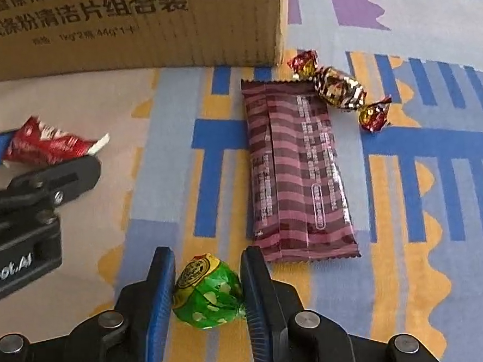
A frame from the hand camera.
Turn this photo 90° to the right: does the maroon striped snack bar end up above or below the green candy located at (207, 295)? Answer: below
If the two were slid sideways, each keeping its distance from the camera, until they overlapped in the picture, which of the green candy located at (207, 295) or the red snack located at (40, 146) would be partly hidden? Answer: the red snack
In a Cartesian frame with y pointing up over the image, would subtracting the y of the red snack from the y of the green candy located at (207, 295) give a negative or positive number? Answer: negative
After exchanging the two side halves of this picture, would the right half contain the red snack? Answer: yes
For someone behind the camera facing the same way, is the red snack on their right-hand side? Answer: no
If depth keying removed only the more distant of the green candy located at (207, 295) and the red snack, would the red snack stay in the picture? Answer: no
